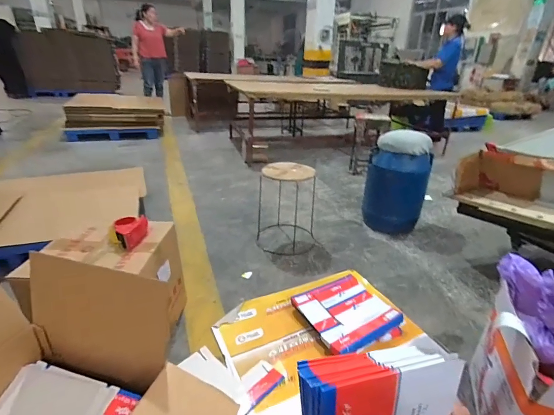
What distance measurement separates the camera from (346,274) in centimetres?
155.8

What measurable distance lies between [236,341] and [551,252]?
1780mm

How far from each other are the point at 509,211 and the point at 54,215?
2.40 m

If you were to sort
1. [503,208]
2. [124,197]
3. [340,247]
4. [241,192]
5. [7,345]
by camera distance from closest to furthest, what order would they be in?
[7,345] < [503,208] < [340,247] < [124,197] < [241,192]

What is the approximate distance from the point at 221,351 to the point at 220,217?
0.99 m

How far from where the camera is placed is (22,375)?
0.75 meters

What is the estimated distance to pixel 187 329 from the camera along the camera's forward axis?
1.25 metres

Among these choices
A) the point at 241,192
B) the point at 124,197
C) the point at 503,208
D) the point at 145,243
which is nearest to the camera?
the point at 145,243

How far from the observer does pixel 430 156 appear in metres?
1.84

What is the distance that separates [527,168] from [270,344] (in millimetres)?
1334

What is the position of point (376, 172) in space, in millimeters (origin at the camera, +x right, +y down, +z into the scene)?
(614, -214, 1941)

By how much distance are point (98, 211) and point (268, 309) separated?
1.36 metres

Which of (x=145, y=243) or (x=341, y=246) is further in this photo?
(x=341, y=246)

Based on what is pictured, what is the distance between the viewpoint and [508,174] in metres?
1.47

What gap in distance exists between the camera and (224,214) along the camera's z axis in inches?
80.76

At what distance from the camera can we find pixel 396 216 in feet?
6.30

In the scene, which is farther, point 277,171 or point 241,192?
point 241,192

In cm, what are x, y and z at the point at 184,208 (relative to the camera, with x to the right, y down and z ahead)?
(-66.2, 0.6, 229.6)

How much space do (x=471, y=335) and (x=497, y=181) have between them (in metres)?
0.76

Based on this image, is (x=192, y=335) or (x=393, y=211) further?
(x=393, y=211)

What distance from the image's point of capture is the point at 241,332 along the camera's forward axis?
1258 millimetres

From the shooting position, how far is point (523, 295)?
87.7cm

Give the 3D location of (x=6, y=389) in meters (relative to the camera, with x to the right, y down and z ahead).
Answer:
(-0.599, 0.404, 0.723)
